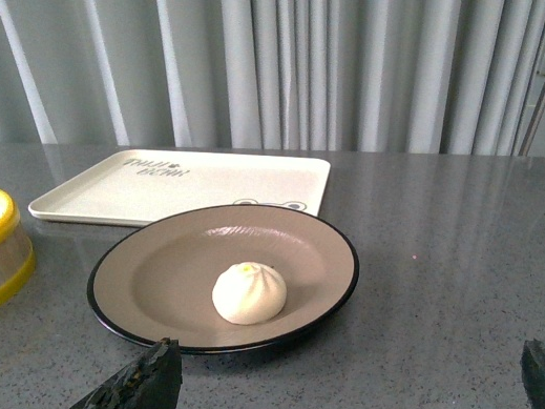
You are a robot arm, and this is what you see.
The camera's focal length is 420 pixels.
Question: What forward distance along the tool axis separates the fingertips from the black-rimmed beige plate at (151,284), in millimeters?
Answer: ~230 mm.

Question: In this wrist-cam shot, is the black-rimmed beige plate at (151,284) on the left or the right side of the fingers?
Answer: Left.

